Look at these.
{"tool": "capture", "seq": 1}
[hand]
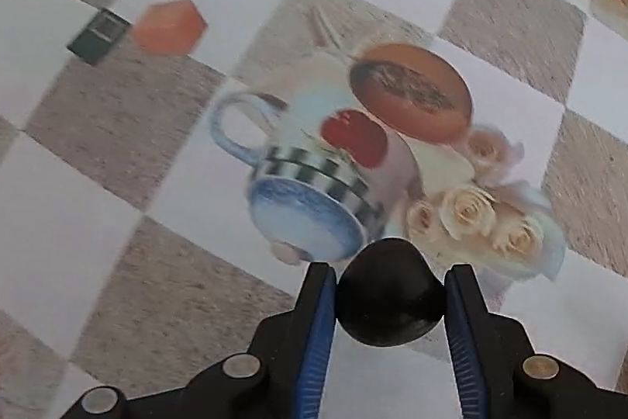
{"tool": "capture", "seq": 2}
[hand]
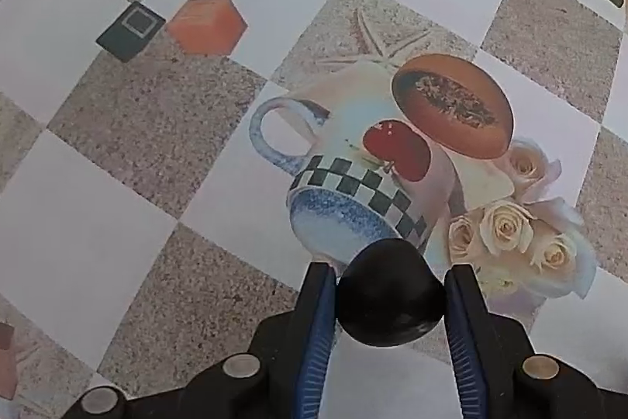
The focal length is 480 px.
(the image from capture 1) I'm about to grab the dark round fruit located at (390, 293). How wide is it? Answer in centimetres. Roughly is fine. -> To grasp the dark round fruit located at (390, 293), the gripper must open about 3 cm.
